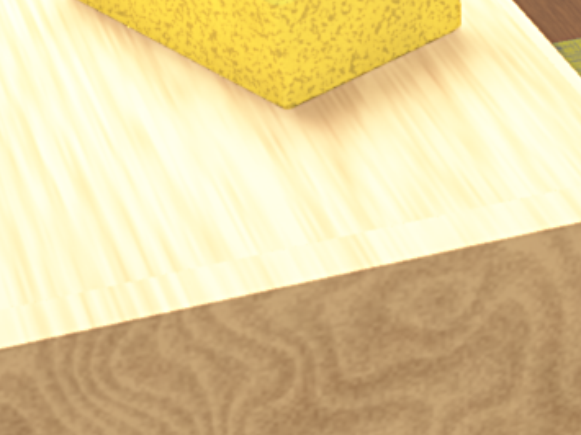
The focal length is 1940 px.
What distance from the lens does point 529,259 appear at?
47.1 cm

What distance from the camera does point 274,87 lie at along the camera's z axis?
52.1 cm

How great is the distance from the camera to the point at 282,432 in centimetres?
47.7

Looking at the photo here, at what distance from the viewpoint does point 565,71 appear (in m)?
0.53

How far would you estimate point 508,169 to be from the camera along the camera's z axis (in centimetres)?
49.3

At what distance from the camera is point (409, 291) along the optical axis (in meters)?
0.47

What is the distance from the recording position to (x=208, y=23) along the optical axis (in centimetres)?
53.4

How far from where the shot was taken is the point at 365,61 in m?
0.54
